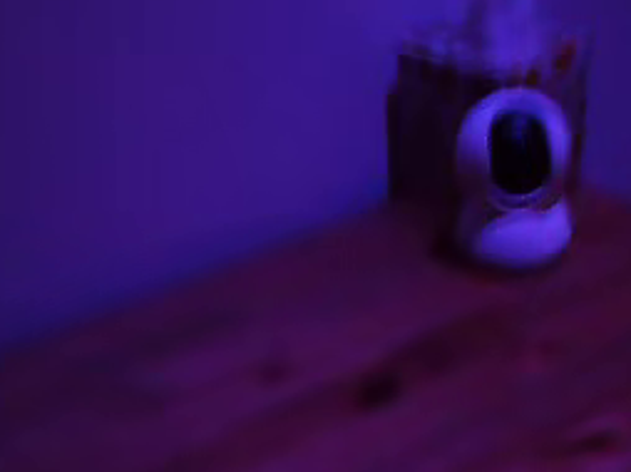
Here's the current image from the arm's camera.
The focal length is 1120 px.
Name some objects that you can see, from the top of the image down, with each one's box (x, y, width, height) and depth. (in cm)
tissue box: [388, 27, 203, 204], 83.2 cm
white security camera: [455, 87, 116, 181], 74.6 cm

